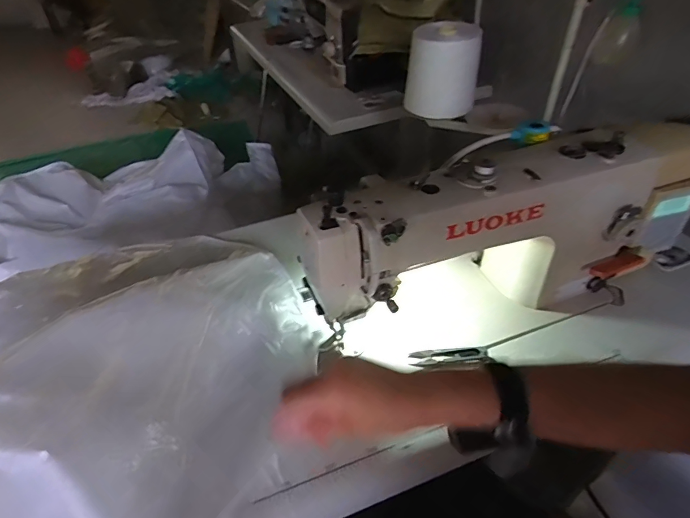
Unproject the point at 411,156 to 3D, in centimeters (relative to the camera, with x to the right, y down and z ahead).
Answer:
(17.8, -28.2, 122.3)

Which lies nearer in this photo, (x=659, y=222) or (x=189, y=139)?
(x=659, y=222)

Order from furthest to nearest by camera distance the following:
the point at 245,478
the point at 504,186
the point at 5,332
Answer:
the point at 5,332, the point at 504,186, the point at 245,478

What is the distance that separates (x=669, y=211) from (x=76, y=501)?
0.78 metres

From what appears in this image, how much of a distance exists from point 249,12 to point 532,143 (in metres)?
2.43

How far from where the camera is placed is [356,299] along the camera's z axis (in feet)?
1.71

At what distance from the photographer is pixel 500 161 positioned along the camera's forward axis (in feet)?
1.81

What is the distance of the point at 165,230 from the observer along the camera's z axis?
1.49 metres

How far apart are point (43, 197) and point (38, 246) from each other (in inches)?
13.18

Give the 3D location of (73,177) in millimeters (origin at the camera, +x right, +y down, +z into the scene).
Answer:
(-1142, -341, 1773)

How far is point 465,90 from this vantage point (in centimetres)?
97.1

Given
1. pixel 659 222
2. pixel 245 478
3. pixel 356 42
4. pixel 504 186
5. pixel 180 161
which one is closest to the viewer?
pixel 245 478

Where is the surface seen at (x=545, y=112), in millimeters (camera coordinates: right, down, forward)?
(478, -352, 1094)

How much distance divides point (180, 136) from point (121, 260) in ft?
4.12

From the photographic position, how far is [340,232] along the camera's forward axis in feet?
1.48

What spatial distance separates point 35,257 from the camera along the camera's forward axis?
154.7cm

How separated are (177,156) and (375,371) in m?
1.55

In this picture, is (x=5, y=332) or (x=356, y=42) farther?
(x=356, y=42)

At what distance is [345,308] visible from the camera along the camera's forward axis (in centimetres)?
52.6

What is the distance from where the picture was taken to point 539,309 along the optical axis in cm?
67.4

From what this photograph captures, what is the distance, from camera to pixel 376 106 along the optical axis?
1319mm

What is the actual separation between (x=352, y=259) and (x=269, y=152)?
1614mm

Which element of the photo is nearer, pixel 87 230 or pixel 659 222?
pixel 659 222
